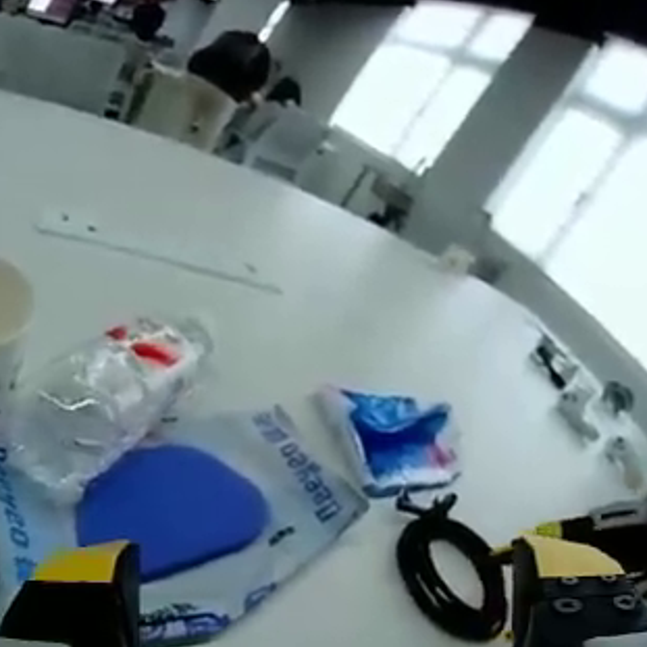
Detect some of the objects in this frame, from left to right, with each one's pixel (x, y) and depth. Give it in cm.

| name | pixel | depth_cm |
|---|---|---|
| clear plastic bottle | [90, 404] | 18.0 |
| white office chair | [184, 107] | 218.6 |
| white office chair | [281, 146] | 273.6 |
| blue white snack wrapper | [392, 446] | 36.8 |
| black coiled cable | [435, 600] | 24.9 |

